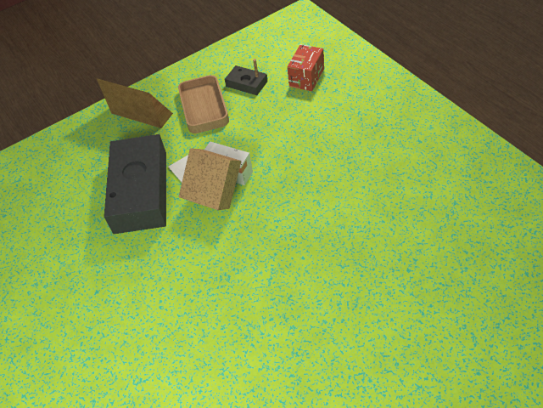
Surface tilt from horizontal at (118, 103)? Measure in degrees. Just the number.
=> 90
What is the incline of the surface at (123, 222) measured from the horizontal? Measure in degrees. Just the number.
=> 90
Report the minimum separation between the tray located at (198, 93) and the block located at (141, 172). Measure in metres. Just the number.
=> 0.065
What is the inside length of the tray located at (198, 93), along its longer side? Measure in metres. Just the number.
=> 0.127
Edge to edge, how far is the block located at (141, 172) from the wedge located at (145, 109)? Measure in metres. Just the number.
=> 0.067
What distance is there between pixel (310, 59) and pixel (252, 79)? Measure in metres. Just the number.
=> 0.124
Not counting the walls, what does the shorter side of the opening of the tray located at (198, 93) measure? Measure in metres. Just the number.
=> 0.074
